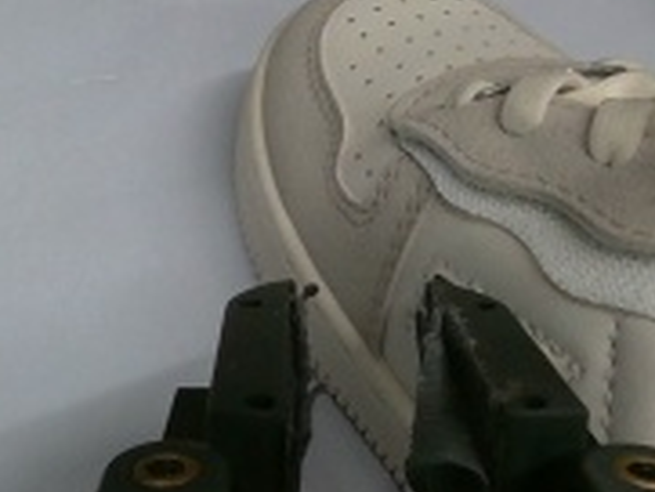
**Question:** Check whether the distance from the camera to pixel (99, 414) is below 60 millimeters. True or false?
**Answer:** False.

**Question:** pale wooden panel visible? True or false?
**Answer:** False.

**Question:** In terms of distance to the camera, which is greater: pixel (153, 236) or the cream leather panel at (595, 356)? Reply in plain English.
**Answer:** pixel (153, 236)

